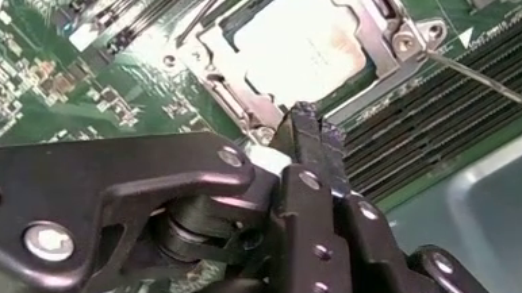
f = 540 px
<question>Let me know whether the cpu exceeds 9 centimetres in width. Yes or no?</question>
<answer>no</answer>
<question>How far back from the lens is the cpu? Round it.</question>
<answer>Approximately 21 centimetres.</answer>
